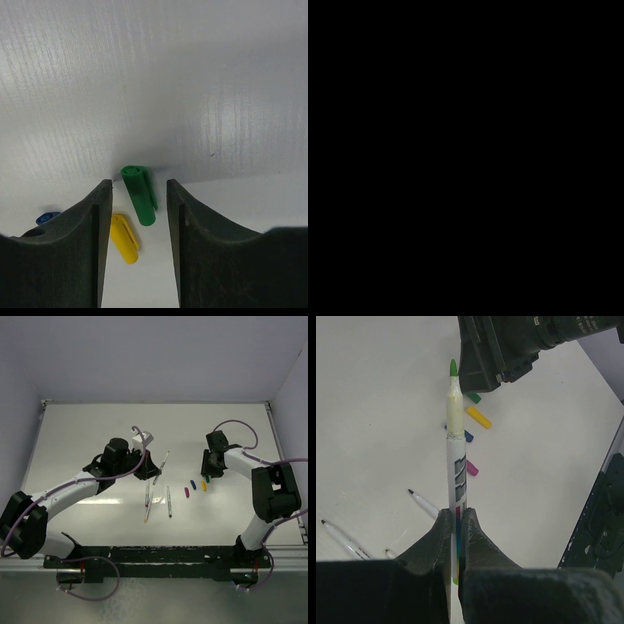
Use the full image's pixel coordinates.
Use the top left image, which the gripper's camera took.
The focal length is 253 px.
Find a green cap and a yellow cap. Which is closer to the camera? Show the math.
Green cap: at (138, 194), depth ≈ 14.8 cm
Yellow cap: at (124, 237), depth ≈ 16.8 cm
Comparison: 14.8 < 16.8
Answer: green cap
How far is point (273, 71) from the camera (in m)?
0.117
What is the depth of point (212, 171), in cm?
14.6
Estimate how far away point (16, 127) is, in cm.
14.0
